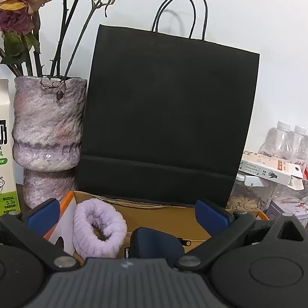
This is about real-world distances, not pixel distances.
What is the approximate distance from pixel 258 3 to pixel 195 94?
1.033 feet

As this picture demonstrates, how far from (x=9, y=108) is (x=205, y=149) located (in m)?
0.31

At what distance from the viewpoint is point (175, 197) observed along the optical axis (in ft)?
1.13

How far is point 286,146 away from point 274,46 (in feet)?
0.77

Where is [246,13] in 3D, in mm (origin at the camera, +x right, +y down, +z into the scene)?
(213, -300, 358)

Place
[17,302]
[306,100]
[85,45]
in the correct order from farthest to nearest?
[306,100] > [85,45] > [17,302]

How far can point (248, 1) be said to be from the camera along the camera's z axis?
34.7 cm

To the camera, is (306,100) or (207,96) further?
(306,100)

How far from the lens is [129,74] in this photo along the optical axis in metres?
0.29

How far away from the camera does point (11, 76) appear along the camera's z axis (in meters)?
0.36

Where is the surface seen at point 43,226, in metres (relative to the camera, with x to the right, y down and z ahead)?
(-0.060, 0.041, 0.103)

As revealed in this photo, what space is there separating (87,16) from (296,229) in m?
0.45

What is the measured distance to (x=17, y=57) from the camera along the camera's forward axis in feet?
0.83

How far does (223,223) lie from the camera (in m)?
0.10

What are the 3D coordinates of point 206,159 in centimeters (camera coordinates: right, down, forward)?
(8.3, 0.9, 32.8)

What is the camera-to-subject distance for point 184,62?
0.29 metres

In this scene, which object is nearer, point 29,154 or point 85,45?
point 29,154

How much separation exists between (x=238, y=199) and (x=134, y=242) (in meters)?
0.24

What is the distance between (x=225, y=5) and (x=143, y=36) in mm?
235

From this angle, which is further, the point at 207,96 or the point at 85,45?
the point at 85,45

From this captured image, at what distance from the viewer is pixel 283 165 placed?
35.1 centimetres

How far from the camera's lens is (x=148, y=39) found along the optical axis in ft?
0.91

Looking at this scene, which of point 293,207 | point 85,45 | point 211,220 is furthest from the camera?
point 293,207
